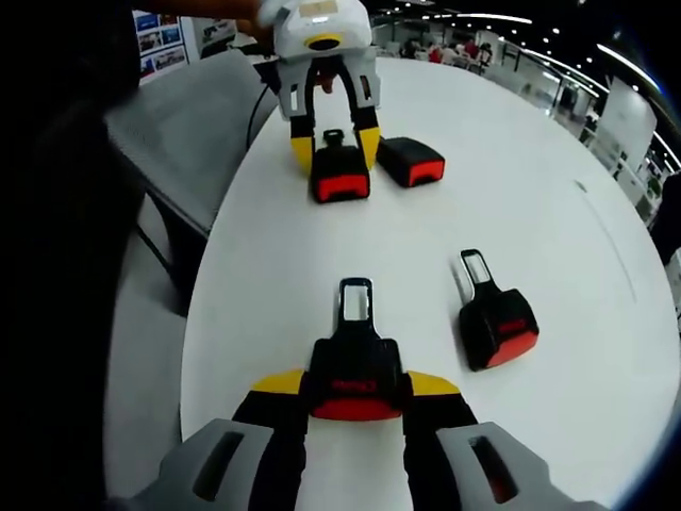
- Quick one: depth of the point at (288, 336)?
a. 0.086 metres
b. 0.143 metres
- b
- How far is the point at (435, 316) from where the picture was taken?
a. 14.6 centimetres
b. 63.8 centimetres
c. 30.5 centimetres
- a
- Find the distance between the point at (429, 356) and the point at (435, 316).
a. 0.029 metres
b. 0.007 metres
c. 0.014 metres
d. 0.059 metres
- a
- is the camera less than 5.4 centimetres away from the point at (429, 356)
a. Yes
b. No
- b
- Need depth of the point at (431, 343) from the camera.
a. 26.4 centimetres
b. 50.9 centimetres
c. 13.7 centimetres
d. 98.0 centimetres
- c
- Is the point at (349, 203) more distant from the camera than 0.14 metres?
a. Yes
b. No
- a
